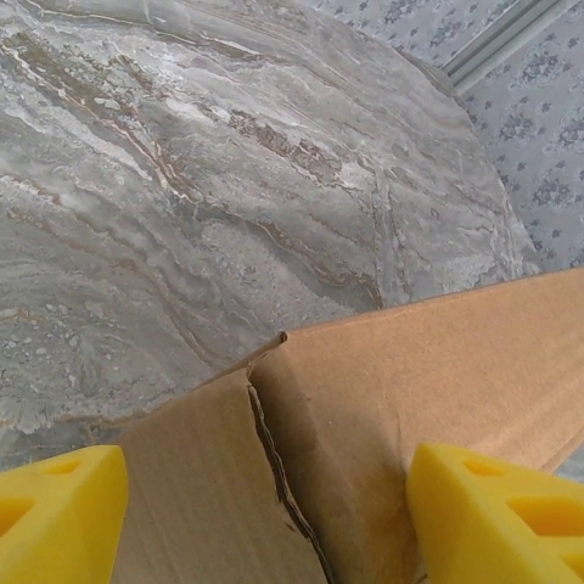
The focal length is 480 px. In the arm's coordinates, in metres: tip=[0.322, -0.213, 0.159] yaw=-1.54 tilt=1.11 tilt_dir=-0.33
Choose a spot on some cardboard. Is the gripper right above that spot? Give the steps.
Cardboard: at (507, 371)
Going straight down, the gripper lands at: (268, 472)
Gap right in the image ≈ 0.074 m
Gap up in the image ≈ 0.033 m
Image right, in the arm's axes = (cos(yaw), sin(yaw)) = (cos(-1.54), sin(-1.54)) = (0.031, -1.000)
Image up, in the arm's axes = (-sin(yaw), cos(yaw)) = (1.000, 0.031)
Move = gap right · image right + gap up · image up = 0.074 · (0.031, -1.000) + 0.033 · (1.000, 0.031) = (0.035, -0.073) m
Goal = tip + move = (0.322, -0.213) + (0.035, -0.073) = (0.357, -0.286) m
Length of the move = √(0.035² + (-0.073)²) = 0.081 m
Lined up (within 0.02 m)? 0.081 ≥ 0.02, so no
